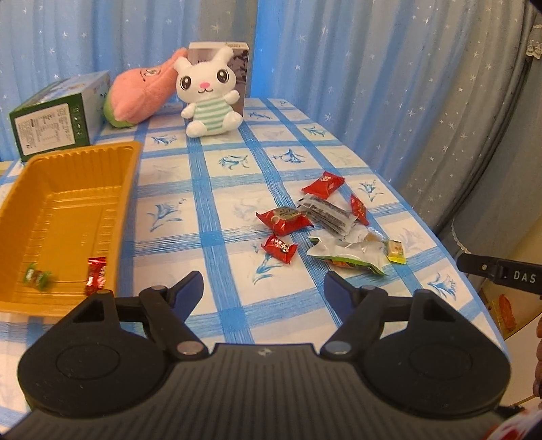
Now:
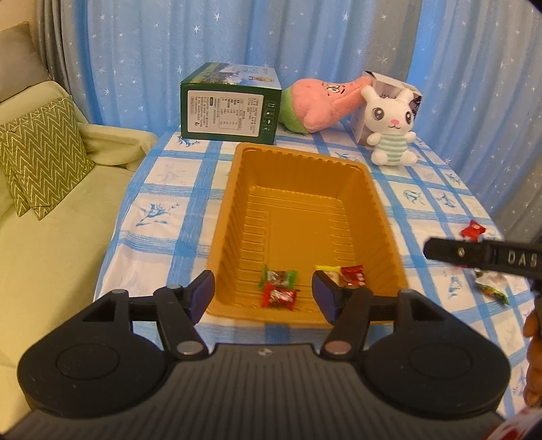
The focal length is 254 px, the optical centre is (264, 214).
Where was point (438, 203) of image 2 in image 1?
[273, 161]
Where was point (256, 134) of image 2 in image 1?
[73, 141]
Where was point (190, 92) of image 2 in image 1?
[16, 120]
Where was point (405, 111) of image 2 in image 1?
[216, 70]
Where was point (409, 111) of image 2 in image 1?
[223, 68]
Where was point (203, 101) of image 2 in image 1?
[26, 124]
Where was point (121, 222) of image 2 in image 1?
out of view
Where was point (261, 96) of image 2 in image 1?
[65, 105]
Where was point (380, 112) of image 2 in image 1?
[187, 80]
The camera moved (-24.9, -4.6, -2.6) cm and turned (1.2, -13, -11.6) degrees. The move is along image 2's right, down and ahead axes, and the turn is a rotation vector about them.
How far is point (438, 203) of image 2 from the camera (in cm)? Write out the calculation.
Same point in image 1: (273, 161)
Lens distortion: too large to triangulate
Depth ≈ 46.9 cm
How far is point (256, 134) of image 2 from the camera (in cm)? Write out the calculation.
Same point in image 1: (73, 141)
Lens distortion: too large to triangulate
Depth ≈ 51.3 cm
